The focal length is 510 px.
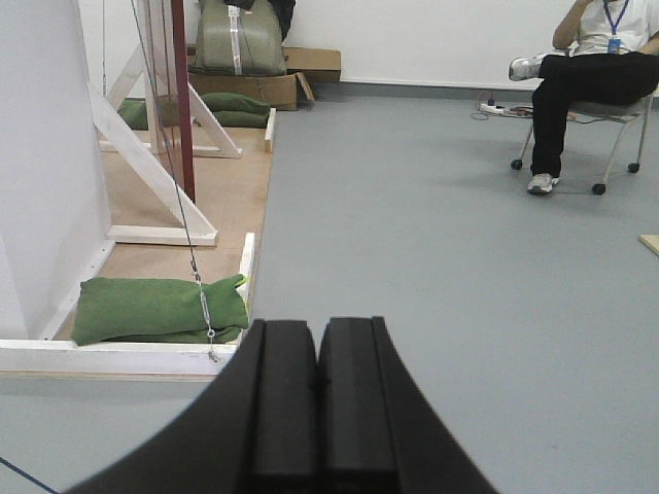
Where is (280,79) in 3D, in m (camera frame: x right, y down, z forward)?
(-0.261, -1.022, 3.570)

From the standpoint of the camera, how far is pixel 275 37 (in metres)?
3.58

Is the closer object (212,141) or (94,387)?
(94,387)

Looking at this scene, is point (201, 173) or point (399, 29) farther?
point (399, 29)

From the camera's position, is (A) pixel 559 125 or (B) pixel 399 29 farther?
(B) pixel 399 29

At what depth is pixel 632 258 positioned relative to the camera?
203.8 cm

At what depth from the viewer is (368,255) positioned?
194.8 cm

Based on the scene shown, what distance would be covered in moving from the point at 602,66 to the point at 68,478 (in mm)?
2499

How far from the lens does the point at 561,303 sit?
68.55 inches

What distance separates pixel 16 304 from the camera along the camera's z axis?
126.7 centimetres

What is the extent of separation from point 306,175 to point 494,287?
117.2 centimetres

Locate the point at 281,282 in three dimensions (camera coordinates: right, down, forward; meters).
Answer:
(-0.125, 0.195, 1.759)

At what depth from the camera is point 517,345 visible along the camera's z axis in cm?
153.1

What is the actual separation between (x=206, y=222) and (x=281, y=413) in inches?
73.15

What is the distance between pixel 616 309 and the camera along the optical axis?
1726 millimetres

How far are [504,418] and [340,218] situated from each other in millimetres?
1127

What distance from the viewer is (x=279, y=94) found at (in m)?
3.62

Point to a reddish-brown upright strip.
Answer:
(183,103)
